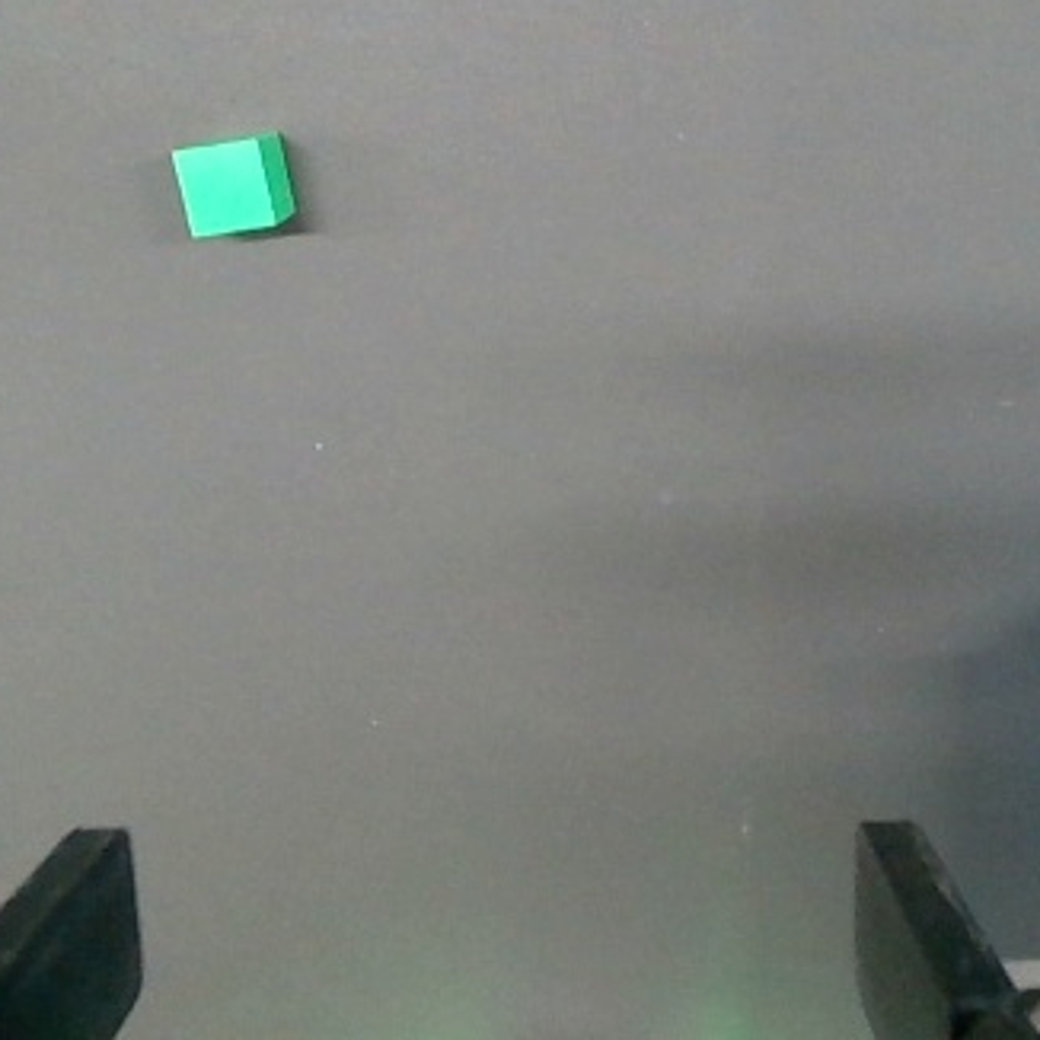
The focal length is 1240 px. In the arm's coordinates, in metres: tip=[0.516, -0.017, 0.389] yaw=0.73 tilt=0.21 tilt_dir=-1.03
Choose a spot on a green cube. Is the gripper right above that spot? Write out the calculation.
Green cube: pixel (237, 180)
Going straight down, the gripper lands at: (588, 320)
Offset right in the picture ≈ -0.138 m
Offset up in the picture ≈ 0.066 m
Picture right, in the arm's axes = (cos(yaw), sin(yaw)) = (cos(0.73), sin(0.73)) = (0.745, 0.667)
Picture up, in the arm's axes = (-sin(yaw), cos(yaw)) = (-0.667, 0.745)
Move = offset right * picture right + offset up * picture up = -0.138 * (0.745, 0.667) + 0.066 * (-0.667, 0.745) = (-0.147, -0.043) m
New position = tip + move = (0.516, -0.017) + (-0.147, -0.043) = (0.369, -0.060) m
Length of the move = sqrt((-0.147)^2 + (-0.043)^2) = 0.153 m
Lined up (within 0.02 m)? 0.153 >= 0.02, so no
